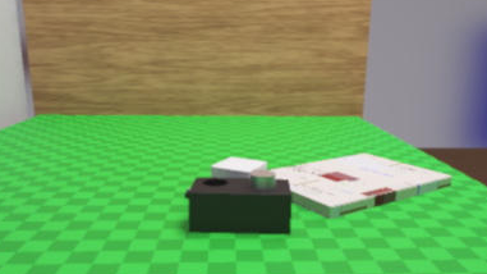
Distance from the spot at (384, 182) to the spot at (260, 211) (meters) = 0.202 metres
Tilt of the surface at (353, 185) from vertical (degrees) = 90°
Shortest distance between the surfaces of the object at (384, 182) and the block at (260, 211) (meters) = 0.030 metres
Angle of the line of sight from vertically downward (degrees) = 79°
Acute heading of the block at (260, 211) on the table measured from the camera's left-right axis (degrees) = 2°
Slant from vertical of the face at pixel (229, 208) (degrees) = 0°
